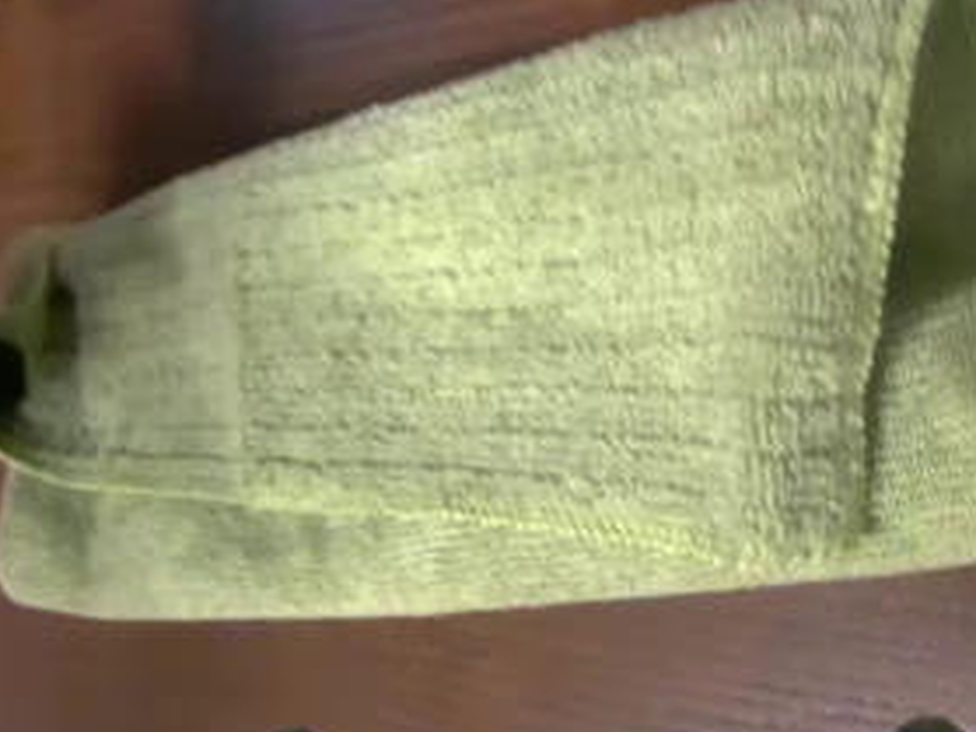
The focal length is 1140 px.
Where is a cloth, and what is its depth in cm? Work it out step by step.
Location: (652, 320)
Endpoints: (528, 66), (593, 597)
Span in pixels = √((593 − 528)² + (597 − 66)²) = 535 px
True span ≈ 9.2 cm
Distance = focal length × true span ÷ span in pixels = 1140 × 9.2 ÷ 535 = 19.6 cm
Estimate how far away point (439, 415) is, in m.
0.211
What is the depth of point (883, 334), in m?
0.157
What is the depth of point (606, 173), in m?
0.181
